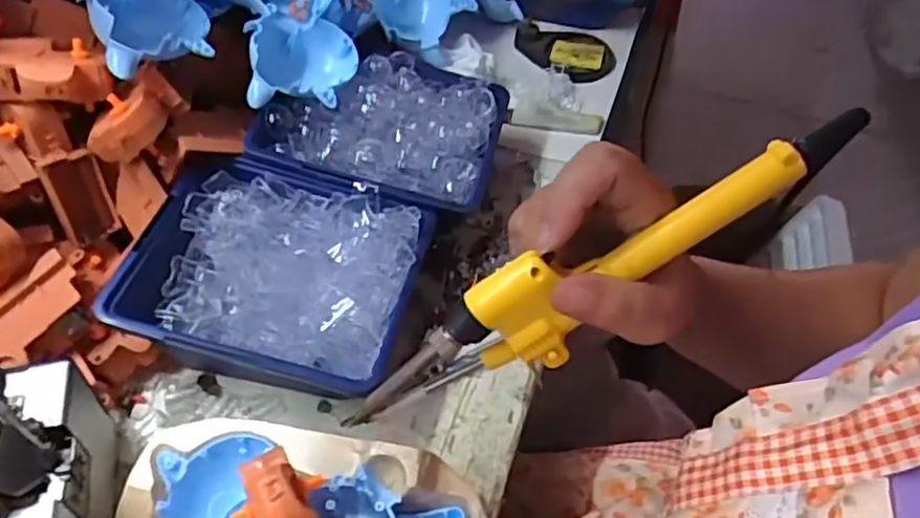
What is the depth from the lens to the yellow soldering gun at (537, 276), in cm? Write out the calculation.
Edge pixels: (343, 424), (869, 115)
Real size across the line of sight ≈ 25.1 cm
Apparent size = √((869 − 343)² + (424 − 115)²) = 610 px
Focal length ≈ 690 px
Distance from the camera = focal length × real size ÷ apparent size = 690 × 25.1 ÷ 610 = 28.4 cm
